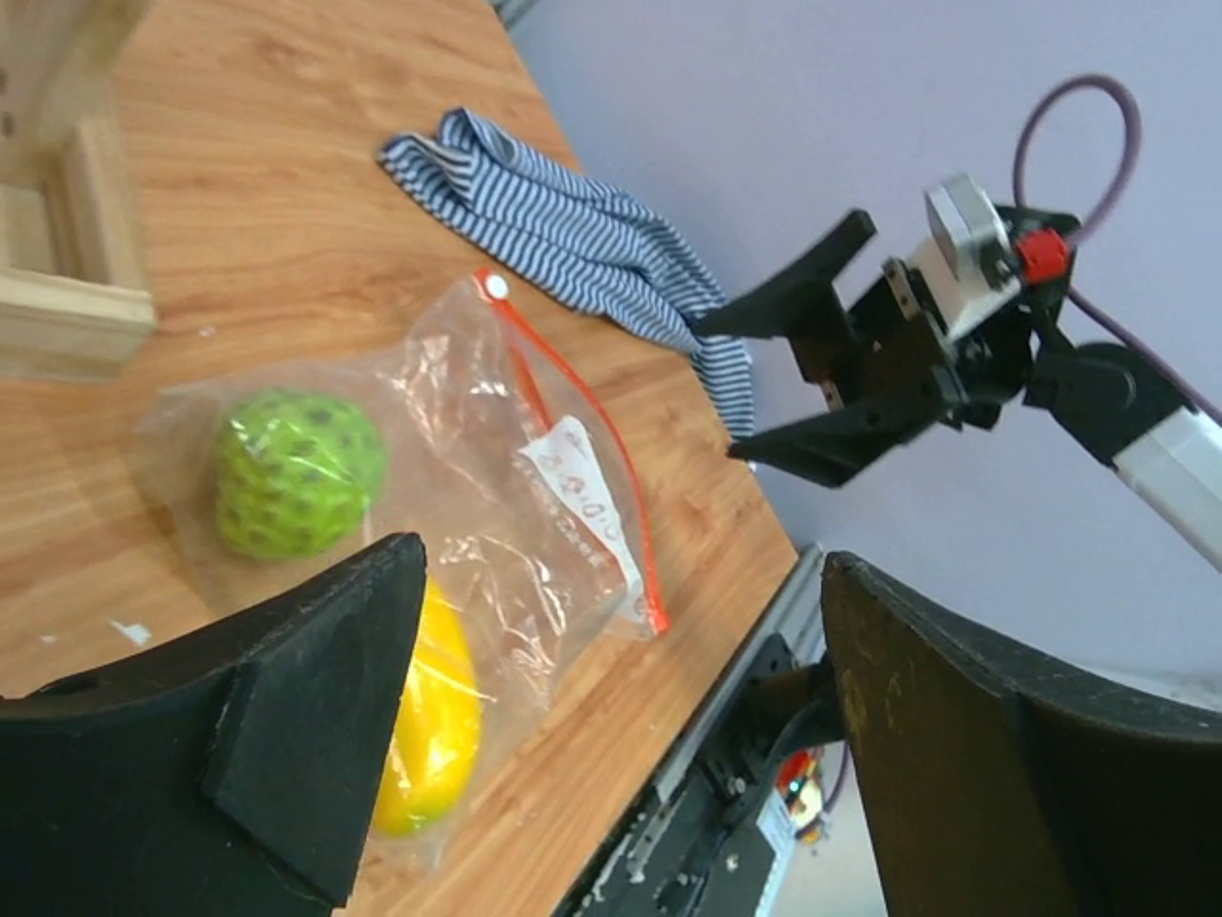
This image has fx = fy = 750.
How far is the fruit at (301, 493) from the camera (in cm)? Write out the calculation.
Actual size ≈ 7.1 cm
Opposite edges: (301, 392), (301, 556)
Size in the image = 556 − 392 = 164 px
Depth = focal length × actual size / size in the image = 750 × 7.1 / 164 = 32.5 cm
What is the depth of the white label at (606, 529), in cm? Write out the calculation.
Actual size ≈ 10.2 cm
Opposite edges: (548, 433), (642, 588)
Size in the image = √((642 − 548)² + (588 − 433)²) = 181 px
Depth = focal length × actual size / size in the image = 750 × 10.2 / 181 = 42.3 cm
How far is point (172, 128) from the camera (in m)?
0.41
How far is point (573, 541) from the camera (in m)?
0.39
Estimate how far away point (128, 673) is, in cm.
7.8
